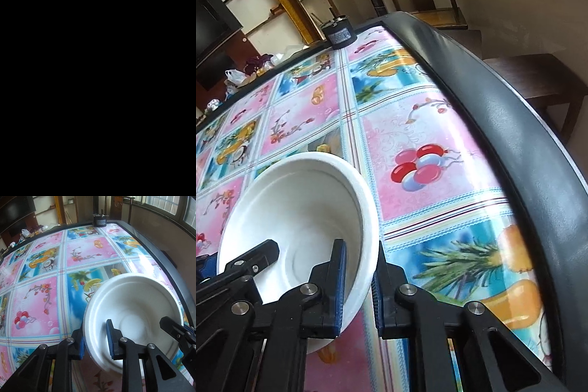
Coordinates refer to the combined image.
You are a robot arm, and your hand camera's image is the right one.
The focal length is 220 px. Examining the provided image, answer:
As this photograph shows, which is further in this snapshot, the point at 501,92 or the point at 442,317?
the point at 501,92

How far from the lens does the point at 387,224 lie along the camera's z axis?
154 mm

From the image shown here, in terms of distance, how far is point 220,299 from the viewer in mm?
76

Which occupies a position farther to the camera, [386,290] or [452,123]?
[452,123]

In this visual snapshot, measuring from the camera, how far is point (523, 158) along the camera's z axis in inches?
5.76

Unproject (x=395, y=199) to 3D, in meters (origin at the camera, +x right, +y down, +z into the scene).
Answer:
(0.003, 0.002, 0.162)

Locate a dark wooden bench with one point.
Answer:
(546, 77)

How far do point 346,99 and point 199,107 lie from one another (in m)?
2.831

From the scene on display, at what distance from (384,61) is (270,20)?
2.153m

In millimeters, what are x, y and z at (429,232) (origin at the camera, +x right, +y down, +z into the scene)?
(25, 24, 143)

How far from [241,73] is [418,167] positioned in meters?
2.425

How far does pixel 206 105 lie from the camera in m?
1.783

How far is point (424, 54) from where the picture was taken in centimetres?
25.4

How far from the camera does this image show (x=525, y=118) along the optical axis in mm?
164

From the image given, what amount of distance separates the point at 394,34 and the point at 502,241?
0.373m

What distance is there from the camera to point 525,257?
0.119 metres

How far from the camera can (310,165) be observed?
0.465 feet

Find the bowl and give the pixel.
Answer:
[304, 204]

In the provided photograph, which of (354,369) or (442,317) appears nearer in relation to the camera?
(442,317)
